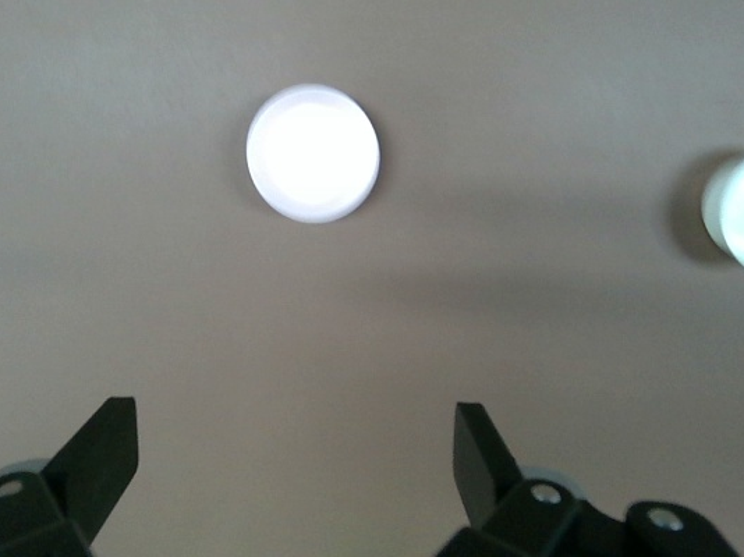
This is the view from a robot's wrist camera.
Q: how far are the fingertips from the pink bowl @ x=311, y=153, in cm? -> About 38.2 centimetres
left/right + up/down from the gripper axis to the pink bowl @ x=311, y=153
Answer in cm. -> Left 0.9 centimetres; up 10.3 centimetres
